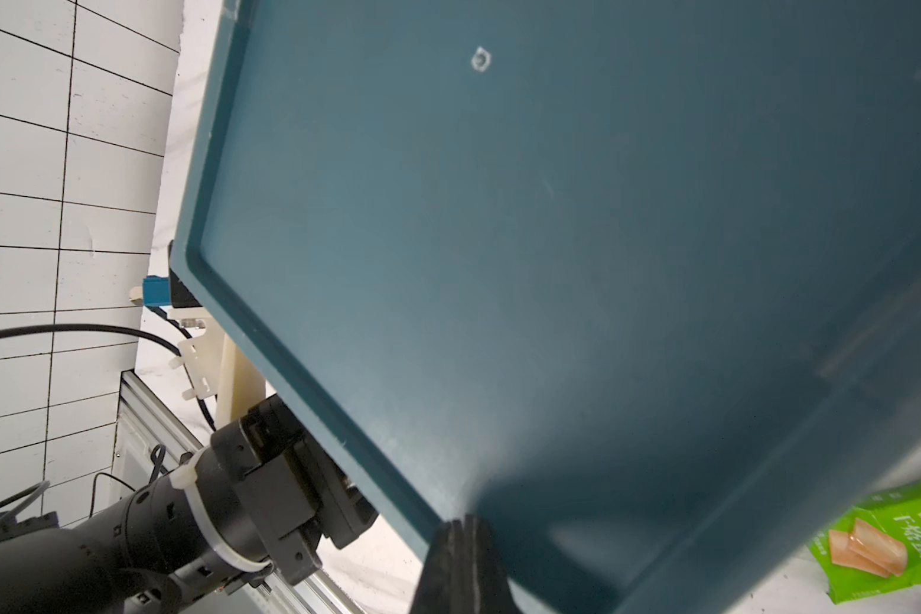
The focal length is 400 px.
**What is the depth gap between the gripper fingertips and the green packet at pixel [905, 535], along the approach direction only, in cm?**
Approx. 7.8 centimetres

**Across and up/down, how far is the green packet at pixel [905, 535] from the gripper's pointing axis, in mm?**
Right: 230 millimetres, then down: 101 millimetres

